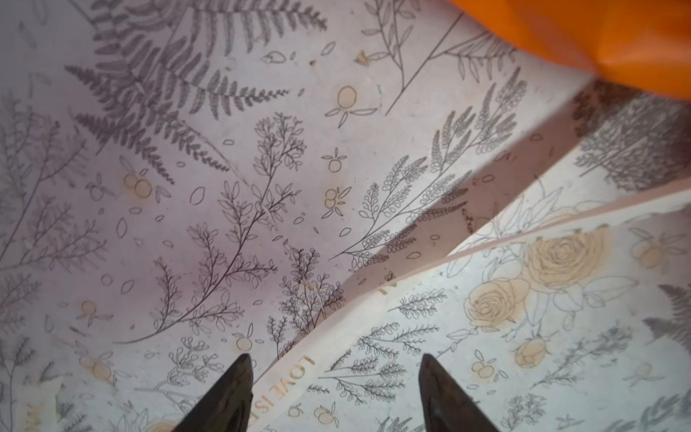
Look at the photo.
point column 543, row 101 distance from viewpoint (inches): 4.4
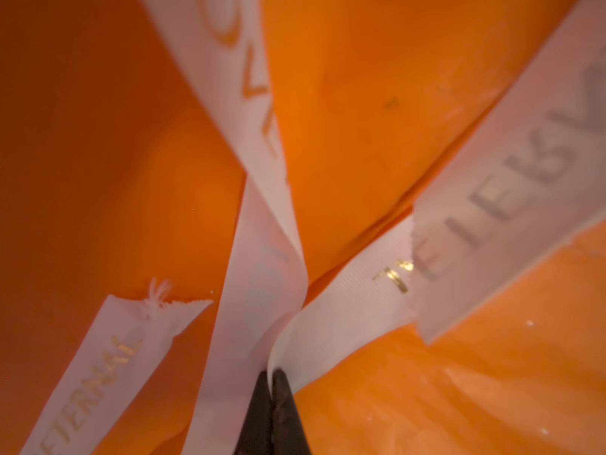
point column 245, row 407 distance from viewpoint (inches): 4.0
